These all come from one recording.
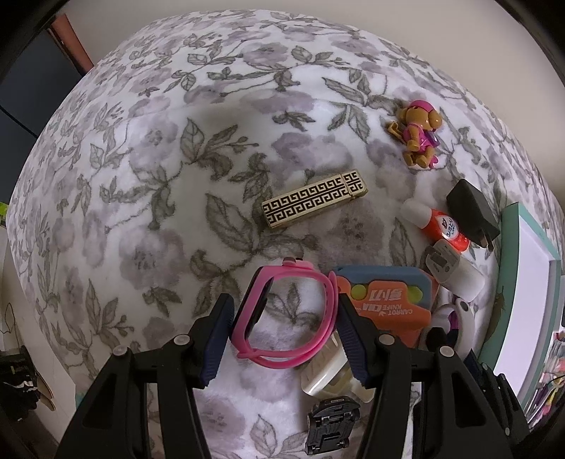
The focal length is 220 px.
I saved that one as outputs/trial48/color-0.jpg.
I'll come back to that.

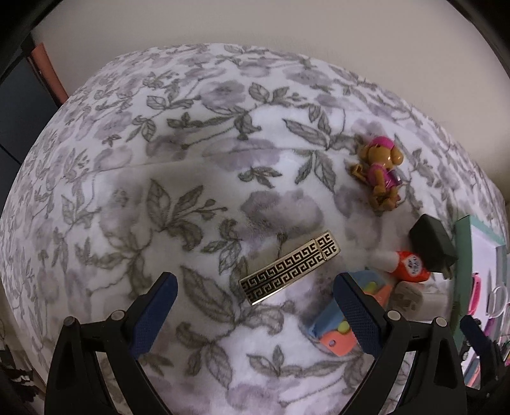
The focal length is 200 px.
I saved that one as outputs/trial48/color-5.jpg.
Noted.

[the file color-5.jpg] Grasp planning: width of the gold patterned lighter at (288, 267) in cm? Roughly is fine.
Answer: 2 cm
